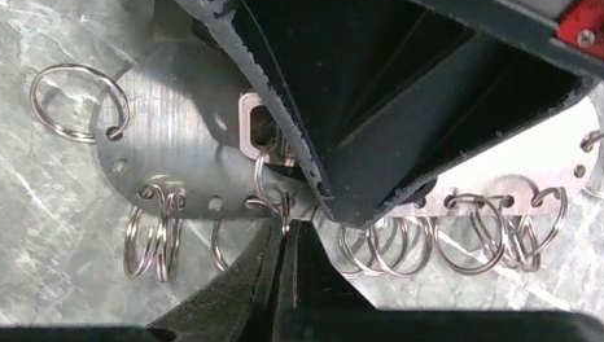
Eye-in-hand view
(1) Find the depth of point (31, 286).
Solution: Point (31, 286) lies at roughly 0.151 m from the camera.
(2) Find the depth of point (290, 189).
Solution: Point (290, 189) lies at roughly 0.162 m from the camera.
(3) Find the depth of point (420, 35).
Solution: Point (420, 35) lies at roughly 0.102 m from the camera.
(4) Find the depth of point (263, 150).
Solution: Point (263, 150) lies at roughly 0.156 m from the camera.
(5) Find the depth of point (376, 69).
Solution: Point (376, 69) lies at roughly 0.110 m from the camera.
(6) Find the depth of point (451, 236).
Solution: Point (451, 236) lies at roughly 0.177 m from the camera.
